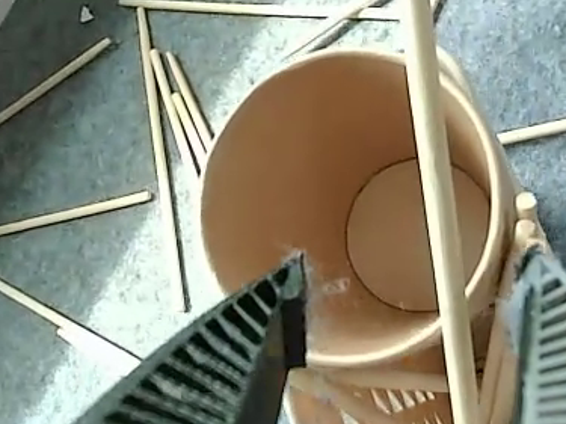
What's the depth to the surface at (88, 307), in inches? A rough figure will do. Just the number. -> 16
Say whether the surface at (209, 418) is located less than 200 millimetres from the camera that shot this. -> yes
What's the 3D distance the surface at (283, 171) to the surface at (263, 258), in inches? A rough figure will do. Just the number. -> 1
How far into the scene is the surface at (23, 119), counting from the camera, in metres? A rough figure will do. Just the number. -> 0.46
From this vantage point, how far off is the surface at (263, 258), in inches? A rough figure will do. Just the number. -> 8
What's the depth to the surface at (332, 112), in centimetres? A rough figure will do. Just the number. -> 20
